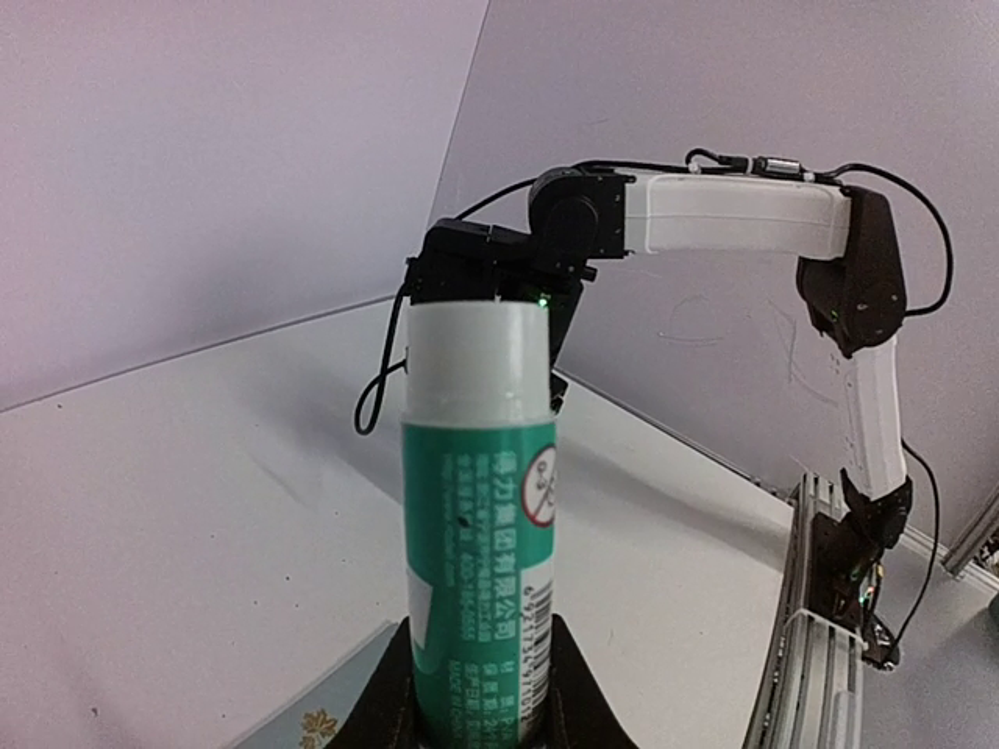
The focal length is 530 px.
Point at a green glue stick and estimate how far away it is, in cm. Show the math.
Position in the image: (476, 425)
Edge pixels: (406, 525), (551, 525)
Span in the image = 551 - 406 = 145 px
Real span ≈ 1.7 cm
Depth = focal length × real span / span in the image = 530 × 1.7 / 145 = 6.2 cm
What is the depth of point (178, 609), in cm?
31.1
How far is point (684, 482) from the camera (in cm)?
63.5
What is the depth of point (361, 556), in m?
0.41
